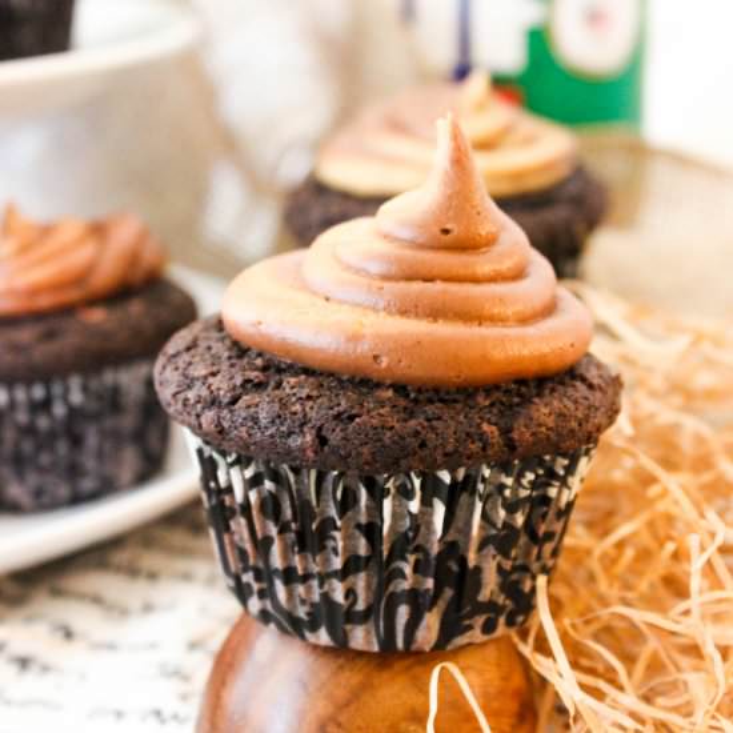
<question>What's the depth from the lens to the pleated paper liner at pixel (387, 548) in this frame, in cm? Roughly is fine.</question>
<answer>31 cm from the camera.</answer>
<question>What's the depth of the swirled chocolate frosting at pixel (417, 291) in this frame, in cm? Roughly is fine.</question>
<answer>30 cm from the camera.</answer>
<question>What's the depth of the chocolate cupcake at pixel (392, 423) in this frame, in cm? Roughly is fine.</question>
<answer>29 cm from the camera.</answer>
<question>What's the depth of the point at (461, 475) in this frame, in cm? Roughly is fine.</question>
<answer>30 cm from the camera.</answer>
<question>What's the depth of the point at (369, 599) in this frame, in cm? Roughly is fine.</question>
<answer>31 cm from the camera.</answer>
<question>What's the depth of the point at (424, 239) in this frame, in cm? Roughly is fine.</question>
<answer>31 cm from the camera.</answer>
